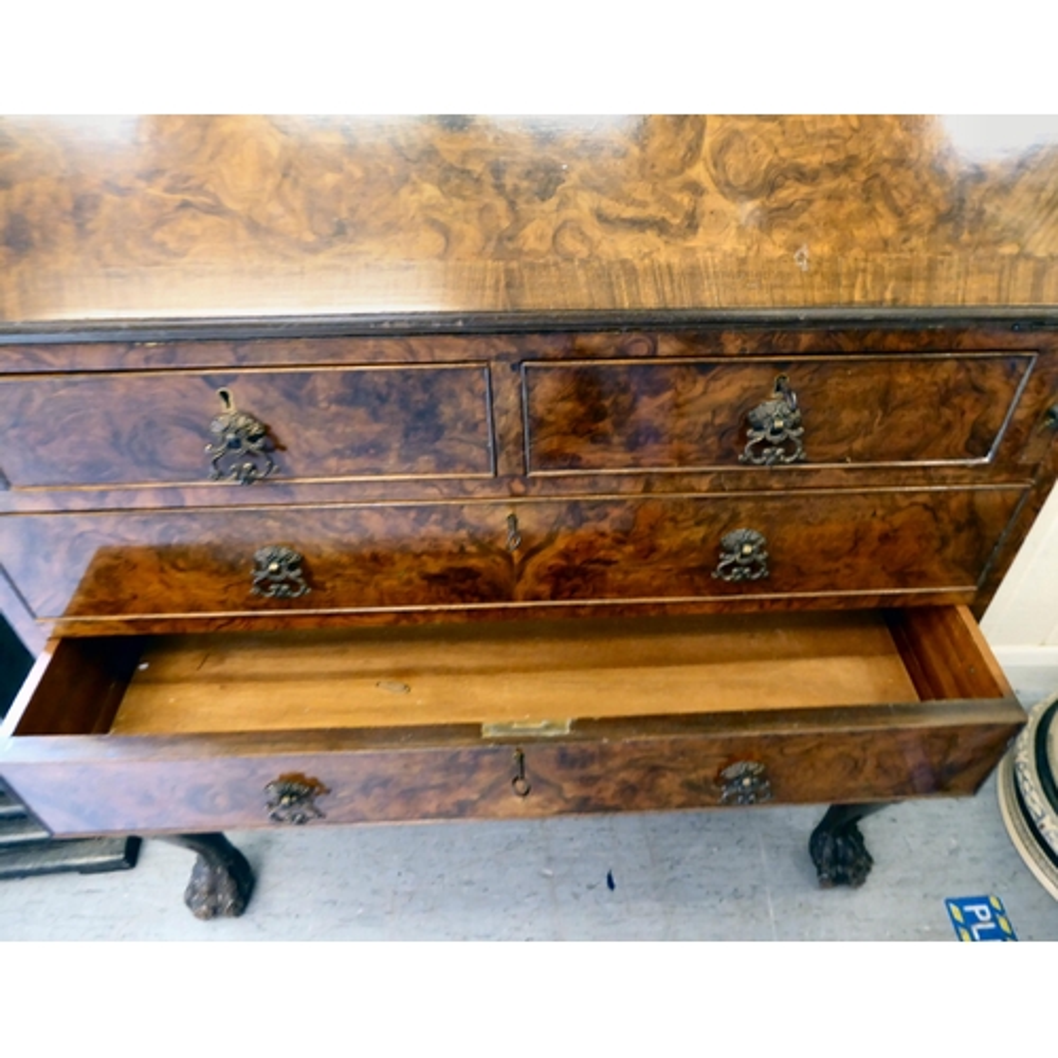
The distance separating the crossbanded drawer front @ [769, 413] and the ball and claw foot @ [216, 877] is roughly 71.6 cm.
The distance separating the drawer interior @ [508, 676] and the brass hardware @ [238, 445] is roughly 35.0 cm.
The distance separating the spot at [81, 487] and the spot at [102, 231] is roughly 20.2 cm.
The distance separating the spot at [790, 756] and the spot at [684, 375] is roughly 33.0 cm.
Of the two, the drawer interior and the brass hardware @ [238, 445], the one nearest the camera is the brass hardware.
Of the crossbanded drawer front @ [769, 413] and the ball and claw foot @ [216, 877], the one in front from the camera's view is the crossbanded drawer front.
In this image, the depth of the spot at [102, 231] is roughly 89.1 cm.
